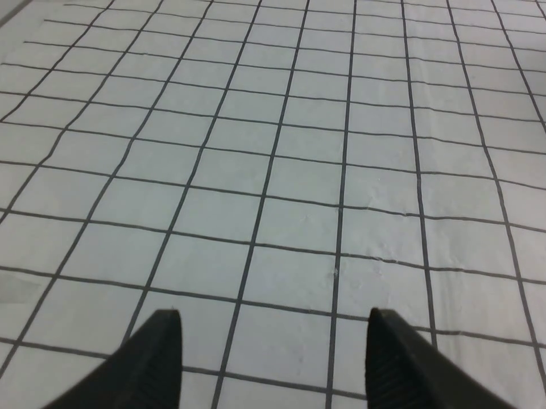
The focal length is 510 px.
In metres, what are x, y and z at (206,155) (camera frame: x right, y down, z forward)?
(-0.046, -0.034, 0.353)

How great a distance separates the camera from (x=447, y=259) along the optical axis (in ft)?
0.965

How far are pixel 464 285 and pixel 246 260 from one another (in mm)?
118

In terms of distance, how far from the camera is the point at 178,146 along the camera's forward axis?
359mm

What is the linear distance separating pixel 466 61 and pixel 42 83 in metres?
0.366

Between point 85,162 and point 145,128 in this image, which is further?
point 145,128

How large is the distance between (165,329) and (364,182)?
25.5 centimetres

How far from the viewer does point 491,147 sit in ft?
1.233

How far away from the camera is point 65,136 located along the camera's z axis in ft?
1.186

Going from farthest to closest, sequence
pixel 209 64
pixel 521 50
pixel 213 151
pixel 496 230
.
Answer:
pixel 521 50, pixel 209 64, pixel 213 151, pixel 496 230

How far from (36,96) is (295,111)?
0.202 m

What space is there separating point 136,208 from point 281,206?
0.292 ft

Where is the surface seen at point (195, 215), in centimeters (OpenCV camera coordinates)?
(-4.7, 0.6, 30.9)

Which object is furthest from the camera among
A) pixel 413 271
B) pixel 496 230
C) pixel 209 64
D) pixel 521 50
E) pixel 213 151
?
pixel 521 50

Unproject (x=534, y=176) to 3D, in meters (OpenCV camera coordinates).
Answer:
(0.176, -0.019, 0.354)

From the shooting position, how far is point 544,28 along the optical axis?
1.737 feet

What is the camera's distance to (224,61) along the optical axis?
1.489ft

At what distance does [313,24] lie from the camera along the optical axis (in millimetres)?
516

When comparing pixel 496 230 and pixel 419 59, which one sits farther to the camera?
pixel 419 59

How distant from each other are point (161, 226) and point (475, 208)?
19.5 cm

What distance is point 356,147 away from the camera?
36.8 centimetres

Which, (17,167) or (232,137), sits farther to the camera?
(232,137)

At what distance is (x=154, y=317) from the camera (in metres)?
0.109
